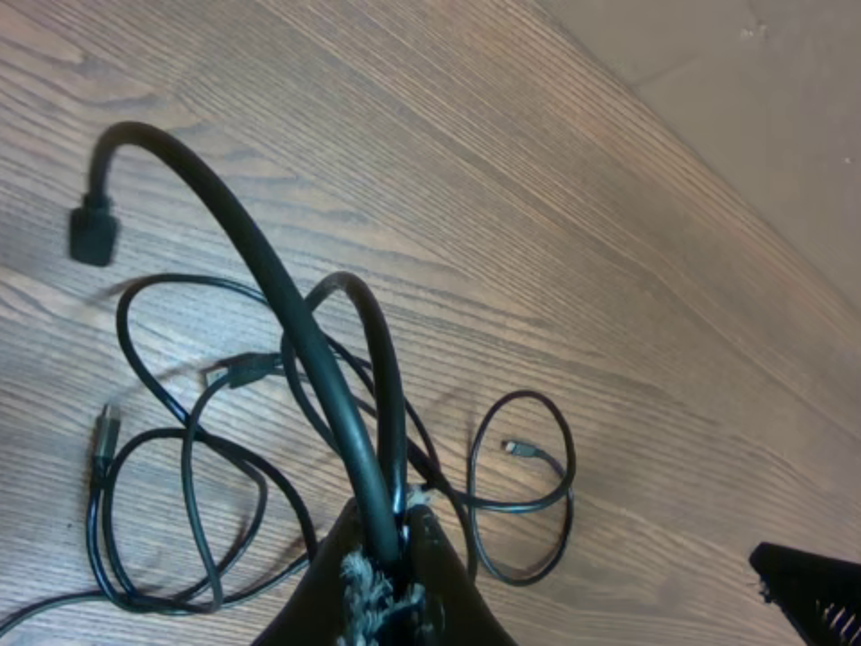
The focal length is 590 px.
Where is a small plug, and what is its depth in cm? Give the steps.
Location: (92, 218)
Edge pixels: (89, 265), (97, 195)
Size in the image = sqrt((97 - 89)^2 + (265 - 195)^2) = 70 px
Real size: about 3.7 cm
Distance = focal length * real size / size in the image = 590 * 3.7 / 70 = 31.2 cm
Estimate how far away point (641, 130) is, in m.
0.564
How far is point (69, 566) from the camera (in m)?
0.292
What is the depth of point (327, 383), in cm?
8.8
